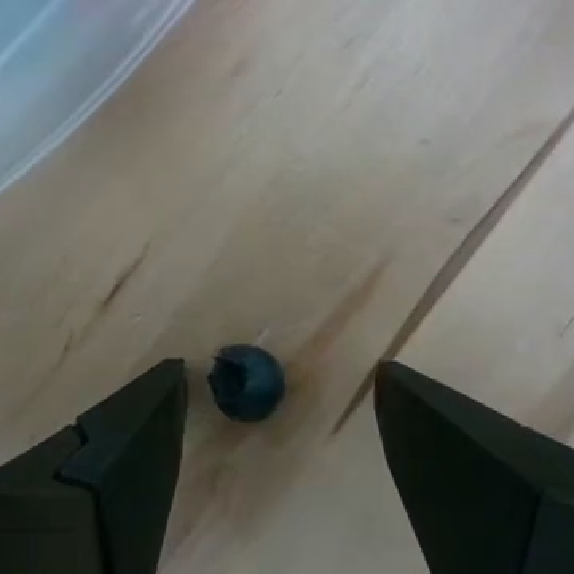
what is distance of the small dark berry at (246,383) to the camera Its depth is about 107 mm.
